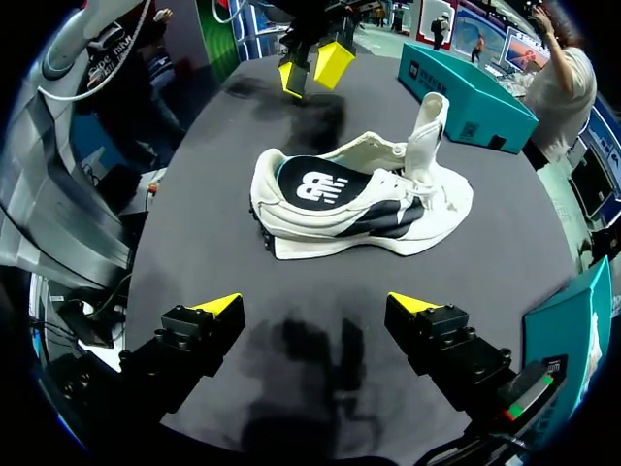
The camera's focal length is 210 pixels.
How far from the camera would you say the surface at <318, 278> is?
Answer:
0.231 metres
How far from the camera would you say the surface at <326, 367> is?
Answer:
0.179 metres
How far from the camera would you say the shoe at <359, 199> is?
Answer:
0.172 metres
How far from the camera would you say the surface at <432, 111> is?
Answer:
0.148 metres
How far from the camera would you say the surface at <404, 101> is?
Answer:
0.433 metres
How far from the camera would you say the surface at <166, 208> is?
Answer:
0.293 metres
